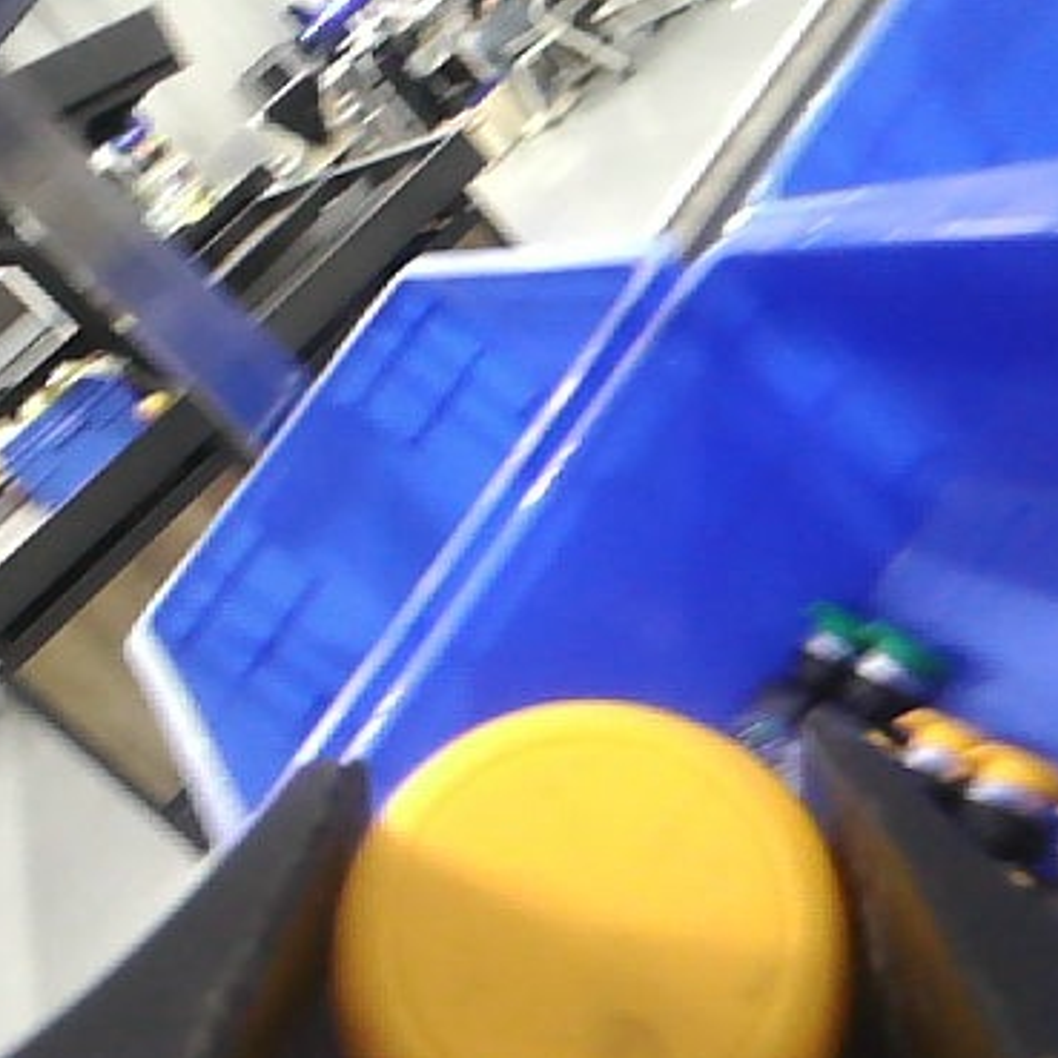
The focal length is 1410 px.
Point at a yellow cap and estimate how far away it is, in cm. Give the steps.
Location: (589, 967)
Edges: (336, 946), (847, 946)
Apparent span = 847 - 336 = 511 px
Real span ≈ 3.5 cm
Depth = focal length · real span / apparent span = 1410 · 3.5 / 511 = 9.7 cm
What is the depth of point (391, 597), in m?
1.005
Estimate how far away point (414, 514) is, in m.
1.005
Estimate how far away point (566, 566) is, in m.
0.567
